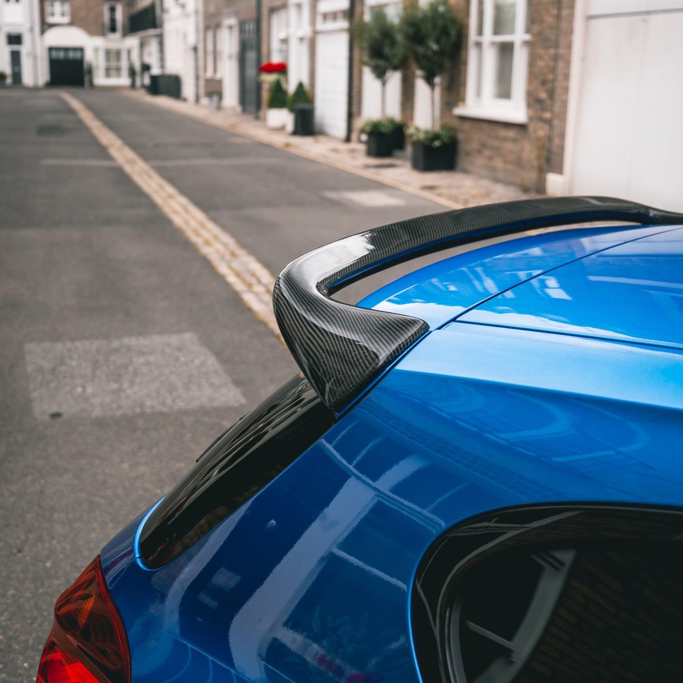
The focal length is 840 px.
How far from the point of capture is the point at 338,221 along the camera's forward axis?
10.4m

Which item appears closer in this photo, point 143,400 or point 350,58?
point 143,400

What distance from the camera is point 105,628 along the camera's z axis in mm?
1268

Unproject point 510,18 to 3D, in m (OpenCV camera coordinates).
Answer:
(2.68, -5.13, 13.30)

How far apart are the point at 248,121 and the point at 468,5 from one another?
14209 mm

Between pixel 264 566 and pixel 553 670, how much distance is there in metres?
0.38

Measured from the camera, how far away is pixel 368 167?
624 inches

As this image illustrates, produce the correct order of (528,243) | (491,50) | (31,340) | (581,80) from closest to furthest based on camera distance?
1. (528,243)
2. (31,340)
3. (581,80)
4. (491,50)

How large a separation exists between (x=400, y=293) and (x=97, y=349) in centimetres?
466

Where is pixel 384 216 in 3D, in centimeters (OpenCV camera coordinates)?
(55, -159, 1071)

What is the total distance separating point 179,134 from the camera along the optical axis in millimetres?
21906

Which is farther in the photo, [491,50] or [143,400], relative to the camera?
[491,50]

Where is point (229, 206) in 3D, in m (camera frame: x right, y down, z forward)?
(-1.53, -1.83, 11.43)

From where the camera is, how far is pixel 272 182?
13.7 m

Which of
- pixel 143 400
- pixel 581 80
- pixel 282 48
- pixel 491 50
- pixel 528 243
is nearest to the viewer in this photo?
pixel 528 243

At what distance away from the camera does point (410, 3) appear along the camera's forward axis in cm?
1494

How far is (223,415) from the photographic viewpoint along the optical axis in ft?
14.9

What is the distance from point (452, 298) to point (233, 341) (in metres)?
4.73

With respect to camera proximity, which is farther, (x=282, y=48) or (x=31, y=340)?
(x=282, y=48)

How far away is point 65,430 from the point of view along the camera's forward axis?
4332 mm

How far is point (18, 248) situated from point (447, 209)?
578 cm

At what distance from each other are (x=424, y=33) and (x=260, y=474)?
1449cm

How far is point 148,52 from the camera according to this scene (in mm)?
57938
